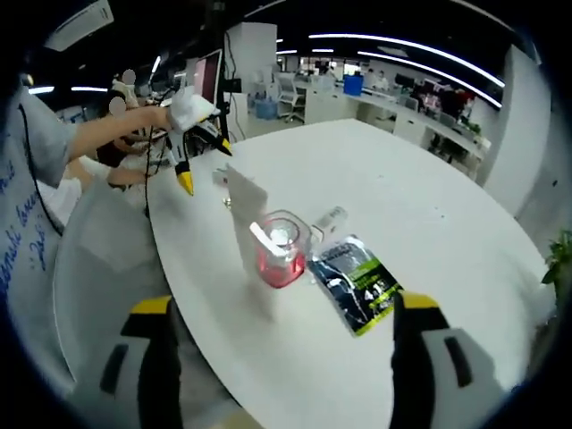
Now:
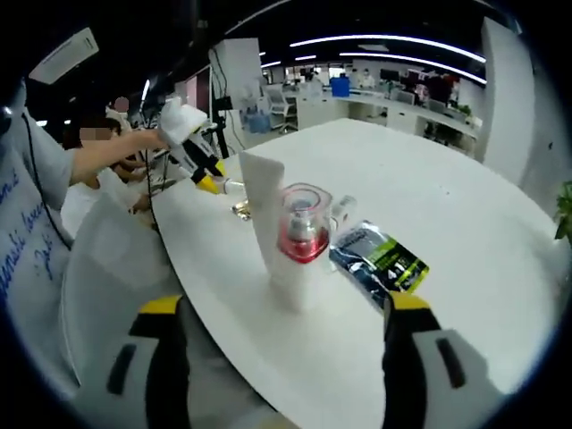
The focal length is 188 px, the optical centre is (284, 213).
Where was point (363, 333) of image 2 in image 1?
[330, 348]
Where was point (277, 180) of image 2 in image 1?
[261, 205]
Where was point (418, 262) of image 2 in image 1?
[397, 286]
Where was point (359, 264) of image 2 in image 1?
[338, 281]
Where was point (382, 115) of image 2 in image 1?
[391, 119]
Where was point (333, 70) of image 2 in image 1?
[349, 66]
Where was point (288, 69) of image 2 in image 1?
[303, 59]
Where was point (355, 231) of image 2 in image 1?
[340, 244]
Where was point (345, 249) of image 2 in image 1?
[327, 263]
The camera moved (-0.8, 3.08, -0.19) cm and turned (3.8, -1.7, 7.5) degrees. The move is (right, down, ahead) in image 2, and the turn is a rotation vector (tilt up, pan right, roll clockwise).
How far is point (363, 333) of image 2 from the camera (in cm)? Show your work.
Match in image 1: (330, 348)
Lens distortion: too large to triangulate
Depth by eye ≈ 18.2 cm
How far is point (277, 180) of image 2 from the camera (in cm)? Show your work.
Match in image 1: (261, 205)
Lens distortion: small
Corrected for the turn = (261, 205) rotated by (-3.8, 1.7, -7.5) degrees = (267, 220)
Parallax in y = 220 - 180 = 40 px
Pixels from centre = 220 - 213 = 7 px
Depth = (focal length · move down - pixels from centre · move ahead) / parallax = (188 · 3.08 - 7 · (-0.19)) / 40 = (579.04 - (-1.33)) / 40 = 580.37 / 40 = 14.5 cm
